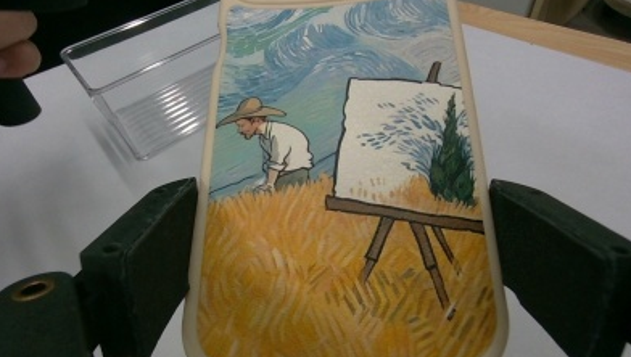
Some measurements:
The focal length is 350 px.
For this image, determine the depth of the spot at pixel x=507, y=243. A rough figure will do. 8cm
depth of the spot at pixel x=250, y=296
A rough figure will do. 8cm
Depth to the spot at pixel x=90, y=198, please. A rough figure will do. 28cm
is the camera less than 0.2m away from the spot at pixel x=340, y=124 Yes
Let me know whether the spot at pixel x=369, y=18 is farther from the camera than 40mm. Yes
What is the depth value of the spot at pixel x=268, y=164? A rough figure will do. 9cm
